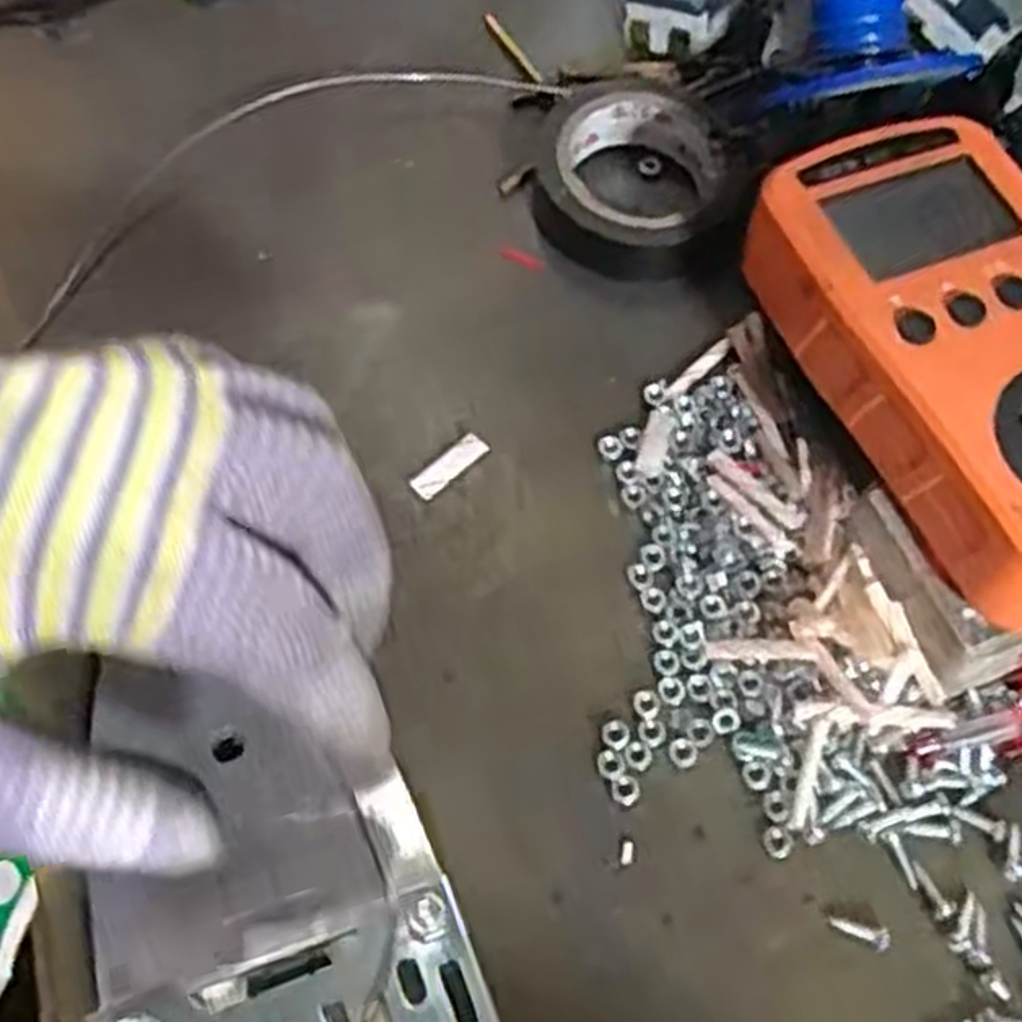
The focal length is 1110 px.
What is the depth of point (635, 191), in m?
0.33
